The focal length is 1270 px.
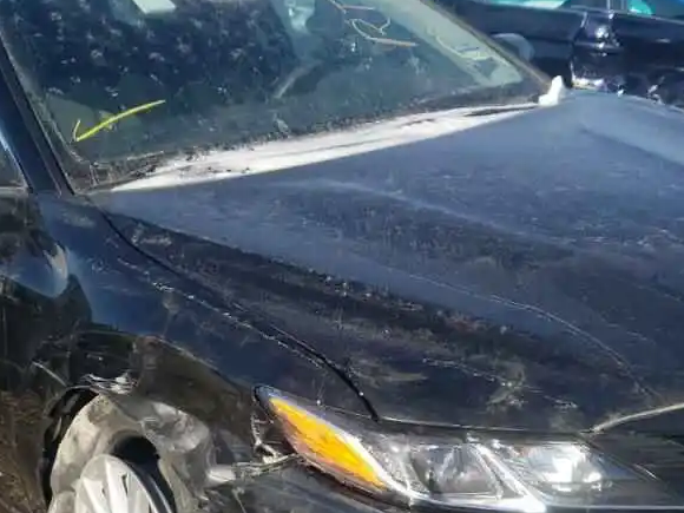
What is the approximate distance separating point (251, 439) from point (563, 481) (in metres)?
0.52

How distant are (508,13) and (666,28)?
912 millimetres

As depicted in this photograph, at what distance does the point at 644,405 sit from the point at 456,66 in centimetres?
181

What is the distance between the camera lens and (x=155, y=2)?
3264 mm

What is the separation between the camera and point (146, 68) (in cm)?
305

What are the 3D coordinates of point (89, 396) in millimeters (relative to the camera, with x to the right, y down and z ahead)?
(-513, 284, 2545)

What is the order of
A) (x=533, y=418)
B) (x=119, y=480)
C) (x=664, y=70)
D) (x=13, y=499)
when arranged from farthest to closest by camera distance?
(x=664, y=70), (x=13, y=499), (x=119, y=480), (x=533, y=418)

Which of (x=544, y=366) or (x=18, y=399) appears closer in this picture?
(x=544, y=366)

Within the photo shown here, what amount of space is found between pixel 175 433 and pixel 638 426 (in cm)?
81

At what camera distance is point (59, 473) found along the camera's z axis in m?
2.65

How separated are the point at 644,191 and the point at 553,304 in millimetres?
615

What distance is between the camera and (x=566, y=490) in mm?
1931

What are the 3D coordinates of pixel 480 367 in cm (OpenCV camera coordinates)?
(22, 18, 204)

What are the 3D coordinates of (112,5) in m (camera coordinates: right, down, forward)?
(-0.57, -0.62, 3.20)

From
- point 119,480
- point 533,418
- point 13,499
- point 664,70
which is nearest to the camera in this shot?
point 533,418

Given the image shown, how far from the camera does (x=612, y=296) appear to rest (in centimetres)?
220

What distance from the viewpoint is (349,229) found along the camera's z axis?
250 cm

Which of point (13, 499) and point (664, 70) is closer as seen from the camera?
point (13, 499)

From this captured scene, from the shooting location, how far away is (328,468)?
200 centimetres

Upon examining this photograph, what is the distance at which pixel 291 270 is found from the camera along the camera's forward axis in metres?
2.33

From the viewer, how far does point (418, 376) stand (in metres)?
2.03

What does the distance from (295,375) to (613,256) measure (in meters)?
0.67

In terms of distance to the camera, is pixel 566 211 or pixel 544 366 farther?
pixel 566 211
